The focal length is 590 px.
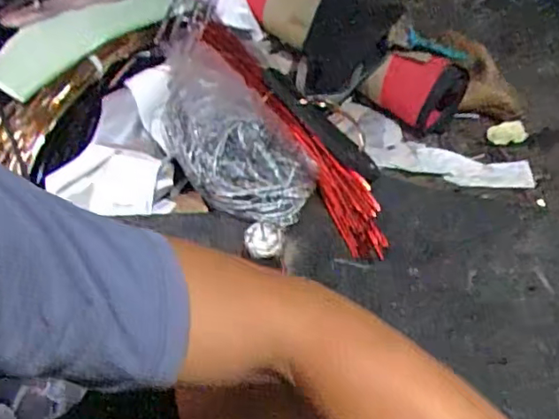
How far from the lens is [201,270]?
0.31 meters

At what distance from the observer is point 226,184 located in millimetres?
914

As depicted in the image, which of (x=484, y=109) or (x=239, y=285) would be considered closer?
(x=239, y=285)

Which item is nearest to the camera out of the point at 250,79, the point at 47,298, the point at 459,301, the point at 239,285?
the point at 47,298

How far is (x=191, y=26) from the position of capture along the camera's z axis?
3.833 ft

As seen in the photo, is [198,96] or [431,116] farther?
[431,116]

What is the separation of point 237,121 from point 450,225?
0.41 metres

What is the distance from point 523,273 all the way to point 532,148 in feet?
1.00

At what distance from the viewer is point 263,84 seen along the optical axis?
1041 mm

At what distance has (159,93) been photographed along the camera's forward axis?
1.02 m

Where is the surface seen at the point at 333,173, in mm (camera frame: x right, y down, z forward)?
(88, -58, 951)

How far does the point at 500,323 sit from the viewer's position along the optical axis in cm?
91.2

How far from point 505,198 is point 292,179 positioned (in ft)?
1.32

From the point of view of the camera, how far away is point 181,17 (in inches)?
45.94

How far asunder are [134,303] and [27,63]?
34.86 inches

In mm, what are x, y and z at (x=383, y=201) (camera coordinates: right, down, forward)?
(182, -13, 1025)

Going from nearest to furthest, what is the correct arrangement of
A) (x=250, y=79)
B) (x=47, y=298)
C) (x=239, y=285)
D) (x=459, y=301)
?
(x=47, y=298), (x=239, y=285), (x=459, y=301), (x=250, y=79)

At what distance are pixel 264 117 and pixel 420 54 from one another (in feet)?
1.06

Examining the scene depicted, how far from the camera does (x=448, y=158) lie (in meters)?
1.07

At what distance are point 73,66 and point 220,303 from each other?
2.743ft

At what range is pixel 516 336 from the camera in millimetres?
901

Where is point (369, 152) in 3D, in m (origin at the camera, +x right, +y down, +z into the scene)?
(0.162, -0.103, 1.057)
